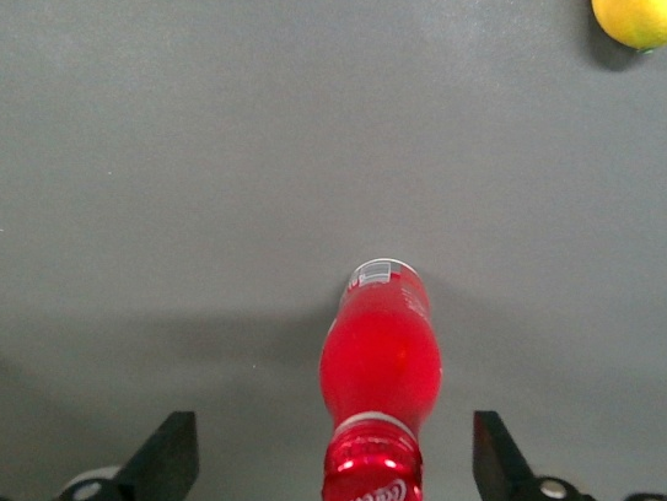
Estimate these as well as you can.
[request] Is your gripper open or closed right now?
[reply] My gripper is open.
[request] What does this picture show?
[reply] It shows a red bottle between two black gripper fingers over a plain grey surface, with part of a yellow fruit, probably a lemon, in the top right corner.
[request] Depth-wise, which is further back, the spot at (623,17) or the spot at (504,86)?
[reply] spot at (504,86)
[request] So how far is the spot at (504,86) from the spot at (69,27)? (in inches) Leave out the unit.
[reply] 10.1
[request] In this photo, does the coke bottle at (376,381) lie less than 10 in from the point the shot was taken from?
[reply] yep
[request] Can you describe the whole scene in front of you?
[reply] I'm looking at a mostly bare grey surface with soft shadows across its lower part. A shiny red bottle with white lettering sits at the bottom centre, between my two dark gripper fingers. A yellow, lemon-like fruit is partly cut off at the top right.
